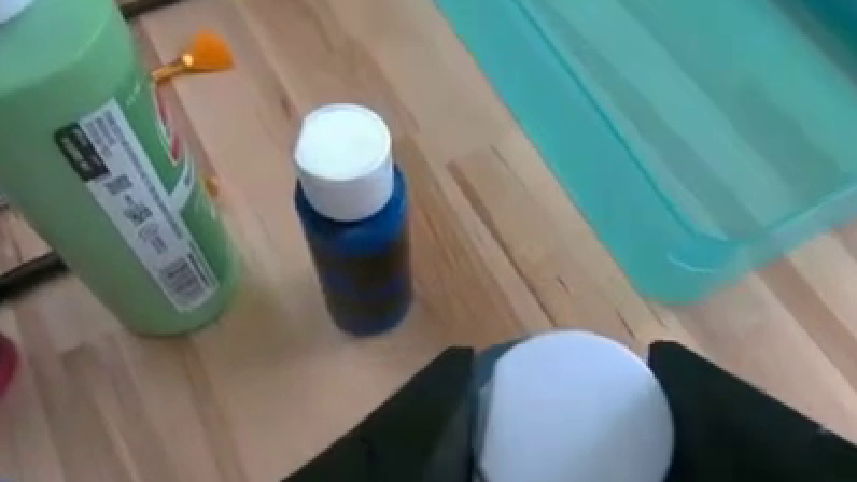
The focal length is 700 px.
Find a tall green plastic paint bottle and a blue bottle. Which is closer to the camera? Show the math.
Tall green plastic paint bottle: at (1, 37), depth ≈ 14.5 cm
Blue bottle: at (349, 188), depth ≈ 18.8 cm
Depths: 14.5 < 18.8
Answer: tall green plastic paint bottle
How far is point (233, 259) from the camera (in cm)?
26.4
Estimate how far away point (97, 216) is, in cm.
18.8
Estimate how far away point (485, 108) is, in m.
0.329
